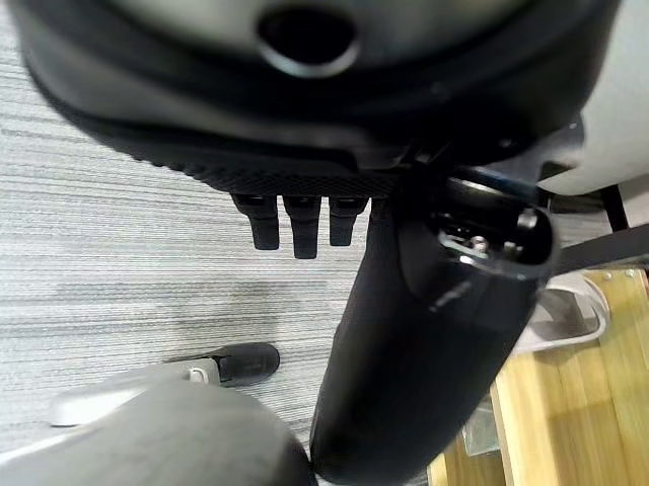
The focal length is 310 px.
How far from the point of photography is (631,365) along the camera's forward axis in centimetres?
42.7

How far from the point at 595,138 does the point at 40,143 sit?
97.7 cm

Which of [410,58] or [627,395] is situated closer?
[410,58]

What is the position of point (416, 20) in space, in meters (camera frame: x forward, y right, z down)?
(0.042, 0.010, -0.032)

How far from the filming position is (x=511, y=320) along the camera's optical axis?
58mm

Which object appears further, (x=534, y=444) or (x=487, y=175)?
(x=534, y=444)

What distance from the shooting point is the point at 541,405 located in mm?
391

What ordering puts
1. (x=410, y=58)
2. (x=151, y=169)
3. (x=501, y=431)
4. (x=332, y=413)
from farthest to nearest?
(x=151, y=169), (x=501, y=431), (x=332, y=413), (x=410, y=58)

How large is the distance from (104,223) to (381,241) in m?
0.599

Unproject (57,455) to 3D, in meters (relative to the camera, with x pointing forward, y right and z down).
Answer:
(0.106, -0.099, 0.070)

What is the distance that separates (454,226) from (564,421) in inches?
19.10

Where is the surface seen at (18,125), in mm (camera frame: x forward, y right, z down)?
(494, -525, -214)

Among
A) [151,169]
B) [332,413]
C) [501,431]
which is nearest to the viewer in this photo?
[332,413]

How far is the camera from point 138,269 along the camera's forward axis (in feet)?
1.688

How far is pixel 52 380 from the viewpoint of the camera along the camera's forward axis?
0.460 m

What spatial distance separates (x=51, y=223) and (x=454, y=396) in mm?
648

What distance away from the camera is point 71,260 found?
0.490 metres

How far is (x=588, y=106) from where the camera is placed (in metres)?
0.525

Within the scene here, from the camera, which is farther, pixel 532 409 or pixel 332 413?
pixel 532 409

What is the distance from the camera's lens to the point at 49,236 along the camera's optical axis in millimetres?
485

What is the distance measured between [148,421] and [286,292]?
0.436m

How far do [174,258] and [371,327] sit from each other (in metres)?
0.547

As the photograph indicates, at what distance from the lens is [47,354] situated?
1.519 feet
